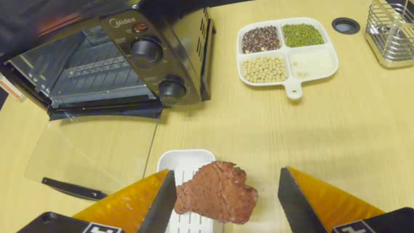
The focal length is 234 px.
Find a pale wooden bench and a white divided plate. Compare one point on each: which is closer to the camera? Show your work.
Pale wooden bench: at (380, 136), depth: about 25.3 cm
White divided plate: at (287, 53), depth: about 35.8 cm
Depths: 25.3 < 35.8
Closer to the camera: pale wooden bench
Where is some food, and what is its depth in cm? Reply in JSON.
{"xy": [217, 191], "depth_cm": 17.8}
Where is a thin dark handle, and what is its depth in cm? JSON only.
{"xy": [73, 189], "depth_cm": 24.1}
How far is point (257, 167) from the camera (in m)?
0.268
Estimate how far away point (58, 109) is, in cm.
36.7
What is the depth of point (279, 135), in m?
0.291
